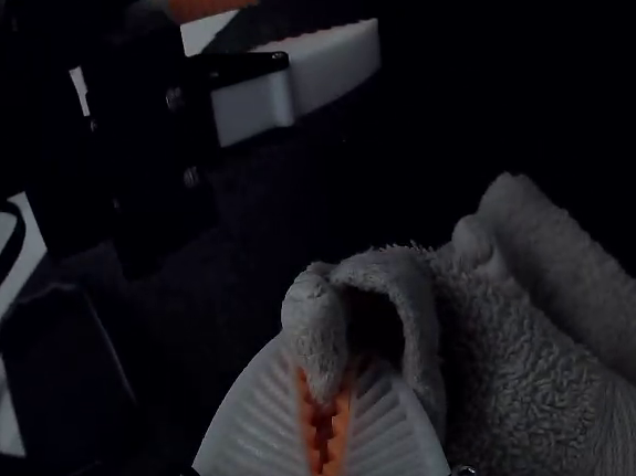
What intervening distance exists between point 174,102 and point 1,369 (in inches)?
14.81

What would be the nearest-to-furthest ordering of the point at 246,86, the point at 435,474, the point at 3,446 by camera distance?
the point at 435,474 < the point at 246,86 < the point at 3,446

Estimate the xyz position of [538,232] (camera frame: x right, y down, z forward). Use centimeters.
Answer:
(6.5, -0.2, 17.1)

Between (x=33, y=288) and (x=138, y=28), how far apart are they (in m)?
0.329

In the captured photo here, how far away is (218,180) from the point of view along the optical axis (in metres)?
0.310

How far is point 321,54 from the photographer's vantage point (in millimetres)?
147

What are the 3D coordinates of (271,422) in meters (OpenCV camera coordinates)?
(-0.009, 0.036, 0.114)

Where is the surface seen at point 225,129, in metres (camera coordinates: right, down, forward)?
(-0.022, -0.025, 0.141)

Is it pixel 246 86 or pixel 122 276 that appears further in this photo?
pixel 122 276

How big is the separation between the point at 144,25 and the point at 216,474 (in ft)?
0.313

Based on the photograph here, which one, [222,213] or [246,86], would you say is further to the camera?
[222,213]

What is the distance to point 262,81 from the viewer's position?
139 millimetres

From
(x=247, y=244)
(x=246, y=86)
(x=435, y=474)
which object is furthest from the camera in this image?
(x=247, y=244)

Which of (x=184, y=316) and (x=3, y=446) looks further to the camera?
(x=3, y=446)

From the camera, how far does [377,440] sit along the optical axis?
0.361ft

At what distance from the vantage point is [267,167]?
292 mm

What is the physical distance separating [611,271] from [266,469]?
115mm

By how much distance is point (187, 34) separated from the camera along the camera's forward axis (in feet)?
1.252

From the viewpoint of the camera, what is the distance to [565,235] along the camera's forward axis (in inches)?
6.64

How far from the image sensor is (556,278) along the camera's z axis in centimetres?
16.6

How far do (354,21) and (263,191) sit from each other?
0.320 ft

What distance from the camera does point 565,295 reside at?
0.165 metres
